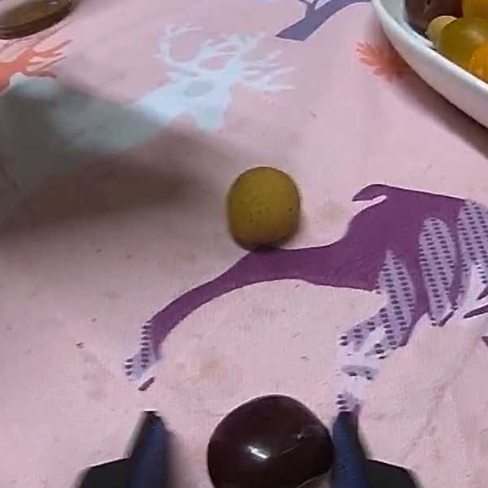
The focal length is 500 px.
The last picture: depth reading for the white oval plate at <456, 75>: 176 millimeters
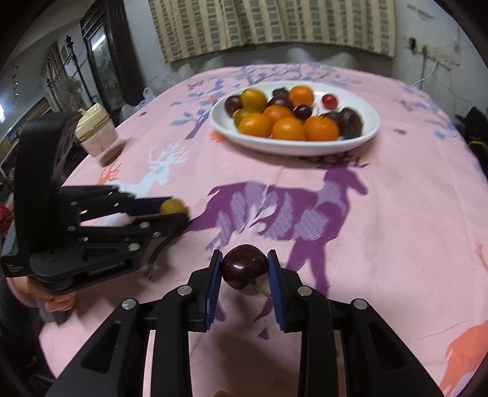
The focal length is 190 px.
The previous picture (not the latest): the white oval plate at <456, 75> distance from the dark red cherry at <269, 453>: 165 millimeters
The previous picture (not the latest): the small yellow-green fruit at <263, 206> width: 25 millimeters
